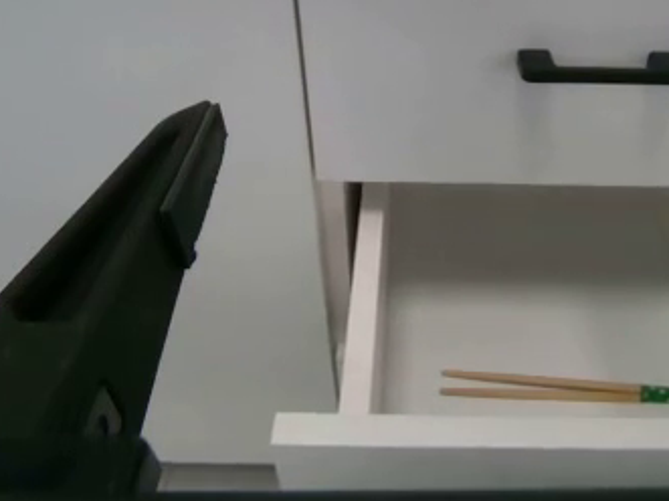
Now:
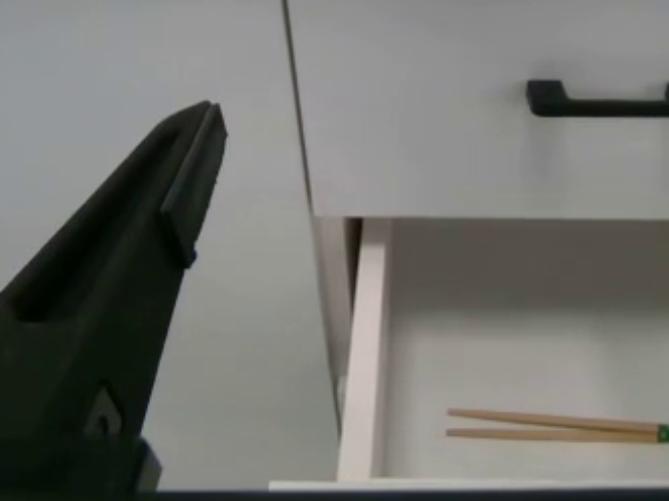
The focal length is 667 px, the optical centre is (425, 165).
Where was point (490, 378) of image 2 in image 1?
[482, 342]
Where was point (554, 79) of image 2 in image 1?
[542, 49]
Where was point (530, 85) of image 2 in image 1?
[520, 54]
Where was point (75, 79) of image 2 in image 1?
[93, 46]
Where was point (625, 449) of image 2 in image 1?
[610, 407]
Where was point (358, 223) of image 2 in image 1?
[358, 188]
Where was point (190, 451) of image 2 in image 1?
[193, 415]
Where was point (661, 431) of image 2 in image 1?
[644, 391]
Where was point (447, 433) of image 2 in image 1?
[441, 392]
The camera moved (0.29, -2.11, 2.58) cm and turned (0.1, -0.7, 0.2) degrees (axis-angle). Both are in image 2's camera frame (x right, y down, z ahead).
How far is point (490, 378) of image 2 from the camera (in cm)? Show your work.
Match in image 1: (482, 342)
Lens distortion: small
Without the rotation = (482, 342) rotated by (-0.1, 0.7, -0.2) degrees = (491, 343)
Shift in y = 343 − 378 = -35 px
Pixels from centre = 343 − 165 = 178 px
Depth = (focal length × move down − pixels from centre × move ahead) ÷ shift = (667 × (-2.11) − 178 × 2.58) ÷ (-35) = (-1407.37 − 459.24) ÷ (-35) = -1866.61 ÷ (-35) = 53.3 cm
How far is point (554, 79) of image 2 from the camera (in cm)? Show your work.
Match in image 1: (542, 49)
Lens distortion: small
Without the rotation = (542, 49) rotated by (-0.1, 0.7, -0.2) degrees = (550, 50)
Shift in y = 50 − 79 = -29 px
Pixels from centre = 50 − 165 = -115 px
Depth = (focal length × move down − pixels from centre × move ahead) ÷ shift = (667 × (-2.11) − (-115) × 2.58) ÷ (-29) = (-1407.37 − (-296.7)) ÷ (-29) = -1110.67 ÷ (-29) = 38.3 cm
